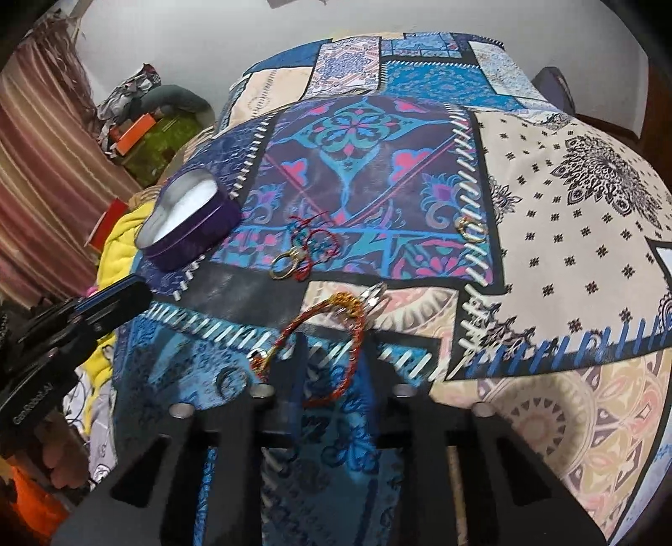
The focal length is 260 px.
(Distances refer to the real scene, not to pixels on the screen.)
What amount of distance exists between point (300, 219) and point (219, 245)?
6.9 centimetres

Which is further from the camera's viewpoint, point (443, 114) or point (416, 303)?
point (443, 114)

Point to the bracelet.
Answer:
(345, 303)

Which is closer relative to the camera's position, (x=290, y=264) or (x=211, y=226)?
(x=290, y=264)

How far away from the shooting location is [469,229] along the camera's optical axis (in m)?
0.143

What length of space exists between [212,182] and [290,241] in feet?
0.341

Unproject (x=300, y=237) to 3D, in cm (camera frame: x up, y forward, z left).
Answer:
(2.7, 17.2, 1.8)

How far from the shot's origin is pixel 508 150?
13.9 centimetres

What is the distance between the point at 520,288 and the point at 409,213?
8.4 centimetres

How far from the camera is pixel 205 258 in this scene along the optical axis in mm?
189

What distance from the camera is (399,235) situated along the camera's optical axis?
15.4 centimetres

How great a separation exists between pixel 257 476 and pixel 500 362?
100 mm

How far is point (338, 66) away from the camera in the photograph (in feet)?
1.511

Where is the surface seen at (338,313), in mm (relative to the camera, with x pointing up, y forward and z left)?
(-19, 136, -6)

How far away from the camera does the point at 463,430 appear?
62 mm

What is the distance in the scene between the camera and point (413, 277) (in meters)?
0.136

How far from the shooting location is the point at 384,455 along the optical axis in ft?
0.299

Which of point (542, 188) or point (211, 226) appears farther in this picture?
point (211, 226)
